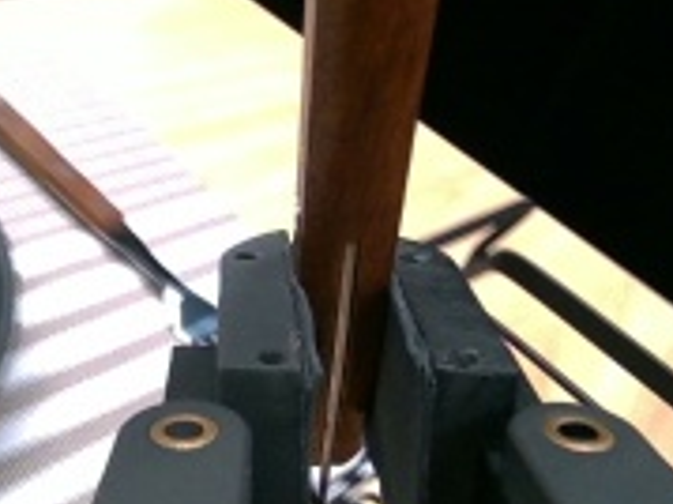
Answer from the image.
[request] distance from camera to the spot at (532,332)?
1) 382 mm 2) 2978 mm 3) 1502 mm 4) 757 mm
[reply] 1) 382 mm
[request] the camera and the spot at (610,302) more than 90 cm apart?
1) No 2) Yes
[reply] 1) No
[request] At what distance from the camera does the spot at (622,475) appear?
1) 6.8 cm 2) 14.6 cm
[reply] 1) 6.8 cm
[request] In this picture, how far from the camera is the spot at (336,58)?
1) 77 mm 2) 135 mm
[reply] 1) 77 mm
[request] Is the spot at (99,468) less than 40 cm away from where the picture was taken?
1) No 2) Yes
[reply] 2) Yes
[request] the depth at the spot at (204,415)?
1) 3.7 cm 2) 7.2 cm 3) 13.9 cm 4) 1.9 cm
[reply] 2) 7.2 cm
